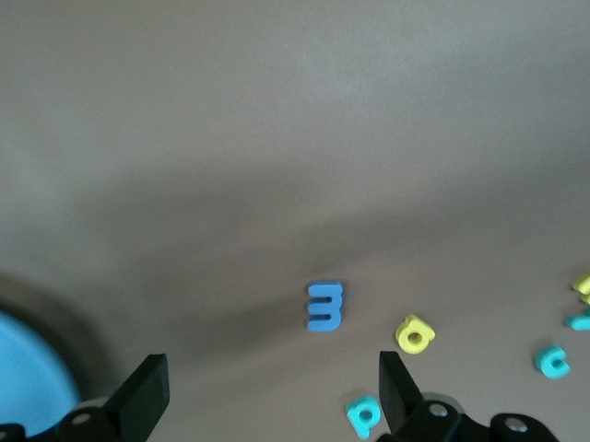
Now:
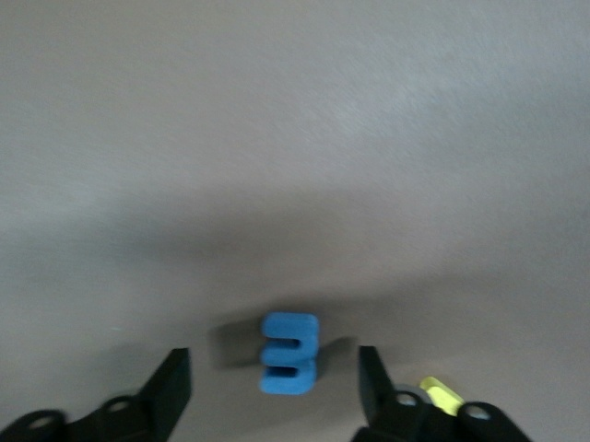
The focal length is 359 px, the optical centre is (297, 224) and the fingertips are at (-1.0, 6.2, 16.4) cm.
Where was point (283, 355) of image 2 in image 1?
[321, 307]
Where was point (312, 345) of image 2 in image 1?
[339, 300]
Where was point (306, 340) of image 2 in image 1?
[335, 297]
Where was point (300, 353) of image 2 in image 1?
[332, 305]
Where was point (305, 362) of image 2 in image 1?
[335, 310]
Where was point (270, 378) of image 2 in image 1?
[314, 322]
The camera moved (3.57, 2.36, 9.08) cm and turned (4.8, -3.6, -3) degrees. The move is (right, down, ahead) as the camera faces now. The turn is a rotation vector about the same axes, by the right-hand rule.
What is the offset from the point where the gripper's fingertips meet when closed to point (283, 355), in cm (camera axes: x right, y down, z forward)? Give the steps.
Same point in image 1: (321, 307)
Lens distortion: small
Without the rotation = (321, 307) rotated by (-4.8, 3.6, 3) degrees = (339, 342)
Shift in x = 339 − 283 = 56 px
Pixels from centre = 339 − 297 = 42 px
Depth = (focal length × move right − pixels from centre × move ahead) / shift = (359 × 3.57 − 42 × 9.08) / 56 = (1281.63 − 381.36) / 56 = 900.27 / 56 = 16.1 cm
Right of the camera = (x − centre x) × depth / focal length = (283 − 297) × 16.1 / 359 = -0.6 cm
Down from the camera = (y − centre y) × depth / focal length = (355 − 224) × 16.1 / 359 = 5.9 cm
From the fingertips = (right, down, depth) − fingertips = (-0.6, 5.9, 16.1) − (-1.0, 6.2, 16.4) = (0.4, -0.3, -0.3) cm
Would the fingertips close on that exact spot? yes
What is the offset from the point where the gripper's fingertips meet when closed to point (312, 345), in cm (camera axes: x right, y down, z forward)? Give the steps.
Same point in image 1: (339, 300)
Lens distortion: small
Without the rotation = (339, 300) rotated by (-4.8, 3.6, 3) degrees = (358, 336)
Shift in x = 358 − 312 = 46 px
Pixels from centre = 358 − 297 = 61 px
Depth = (focal length × move right − pixels from centre × move ahead) / shift = (359 × 3.57 − 61 × 9.08) / 46 = (1281.63 − 553.88) / 46 = 727.75 / 46 = 15.8 cm
Right of the camera = (x − centre x) × depth / focal length = (312 − 297) × 15.8 / 359 = 0.7 cm
Down from the camera = (y − centre y) × depth / focal length = (345 − 224) × 15.8 / 359 = 5.3 cm
From the fingertips = (right, down, depth) − fingertips = (0.7, 5.3, 15.8) − (-1.0, 6.2, 16.4) = (1.7, -0.9, -0.6) cm
Would the fingertips close on that exact spot? yes
